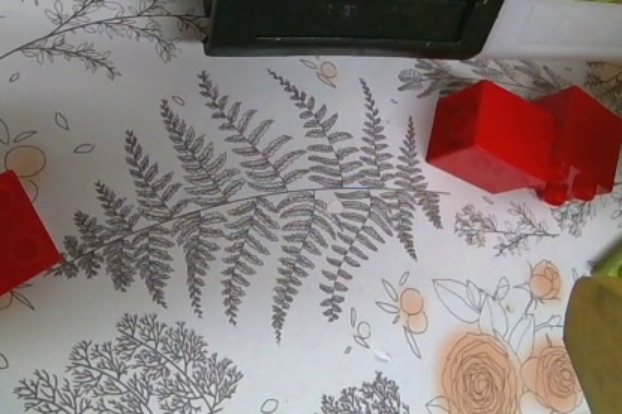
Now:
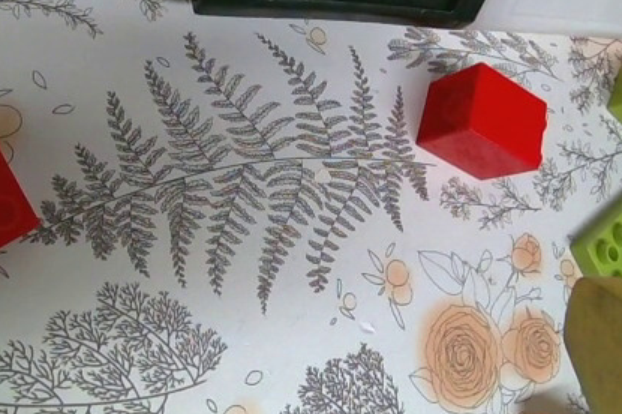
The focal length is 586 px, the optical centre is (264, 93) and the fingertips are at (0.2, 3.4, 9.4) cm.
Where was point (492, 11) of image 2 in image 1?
[499, 40]
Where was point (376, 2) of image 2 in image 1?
[382, 37]
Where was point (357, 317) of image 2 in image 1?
[372, 345]
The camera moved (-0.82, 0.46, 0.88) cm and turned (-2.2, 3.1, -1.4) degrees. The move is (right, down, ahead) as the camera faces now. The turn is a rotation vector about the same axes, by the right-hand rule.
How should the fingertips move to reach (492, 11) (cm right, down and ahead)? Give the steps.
Match in image 1: (499, 40)
Lens distortion: small
Without the rotation = (499, 40) rotated by (2.2, -3.1, 1.4) degrees = (465, 24)
Shift in x = 465 - 492 = -27 px
Pixels from centre = 465 - 264 = 201 px
Depth = (focal length * move right - pixels from centre * move ahead) / shift = (586 * (-0.82) - 201 * 0.88) / (-27) = (-480.52 - 176.88) / (-27) = -657.4 / (-27) = 24.3 cm
Right of the camera = (x - centre x) * depth / focal length = (492 - 264) * 24.3 / 586 = 9.5 cm
Down from the camera = (y - centre y) * depth / focal length = (11 - 93) * 24.3 / 586 = -3.4 cm
From the fingertips = (right, down, depth) - fingertips = (9.5, -3.4, 24.3) - (0.2, 3.4, 9.4) = (9.3, -6.8, 14.9) cm
Would closing now pinch that exact spot? no
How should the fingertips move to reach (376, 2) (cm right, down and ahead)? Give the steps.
Match in image 1: (382, 37)
Lens distortion: small
Without the rotation = (382, 37) rotated by (2.2, -3.1, 1.4) degrees = (351, 17)
Shift in x = 351 - 376 = -25 px
Pixels from centre = 351 - 264 = 87 px
Depth = (focal length * move right - pixels from centre * move ahead) / shift = (586 * (-0.82) - 87 * 0.88) / (-25) = (-480.52 - 76.56) / (-25) = -557.08 / (-25) = 22.3 cm
Right of the camera = (x - centre x) * depth / focal length = (376 - 264) * 22.3 / 586 = 4.3 cm
Down from the camera = (y - centre y) * depth / focal length = (2 - 93) * 22.3 / 586 = -3.5 cm
From the fingertips = (right, down, depth) - fingertips = (4.3, -3.5, 22.3) - (0.2, 3.4, 9.4) = (4.1, -6.9, 12.9) cm
Would closing now pinch that exact spot? no
